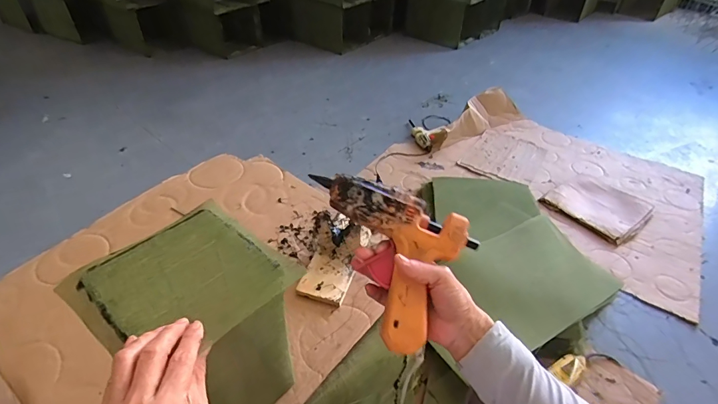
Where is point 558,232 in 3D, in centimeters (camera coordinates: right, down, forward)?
(60.6, 9.2, 119.5)

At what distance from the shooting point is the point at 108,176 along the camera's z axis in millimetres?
1421

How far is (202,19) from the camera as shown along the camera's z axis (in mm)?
2139

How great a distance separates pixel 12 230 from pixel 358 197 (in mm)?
1355

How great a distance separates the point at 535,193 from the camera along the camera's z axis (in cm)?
136.4

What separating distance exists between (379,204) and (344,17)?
2.18m

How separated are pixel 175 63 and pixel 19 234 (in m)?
1.31

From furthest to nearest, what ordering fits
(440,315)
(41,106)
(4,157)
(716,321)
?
(41,106) → (4,157) → (716,321) → (440,315)

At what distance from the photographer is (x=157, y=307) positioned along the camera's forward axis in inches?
13.84

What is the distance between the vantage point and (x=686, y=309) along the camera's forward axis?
1.03 m

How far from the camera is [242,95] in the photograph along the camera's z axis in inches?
76.38

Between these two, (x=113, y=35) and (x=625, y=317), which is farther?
(x=113, y=35)

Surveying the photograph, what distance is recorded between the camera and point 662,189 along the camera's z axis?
4.694ft

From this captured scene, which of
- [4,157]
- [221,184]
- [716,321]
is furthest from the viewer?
[4,157]

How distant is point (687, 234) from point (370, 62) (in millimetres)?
1853

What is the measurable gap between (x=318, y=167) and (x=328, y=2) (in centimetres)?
123.3

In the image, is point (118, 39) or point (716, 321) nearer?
point (716, 321)

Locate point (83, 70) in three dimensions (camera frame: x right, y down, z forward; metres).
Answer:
(-1.491, -0.714, 2.124)

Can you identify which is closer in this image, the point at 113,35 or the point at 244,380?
the point at 244,380

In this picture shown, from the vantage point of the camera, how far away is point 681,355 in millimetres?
943

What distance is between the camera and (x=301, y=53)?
2366 mm

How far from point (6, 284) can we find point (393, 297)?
26.94 inches

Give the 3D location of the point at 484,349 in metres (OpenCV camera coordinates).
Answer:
(0.125, 0.147, 0.391)
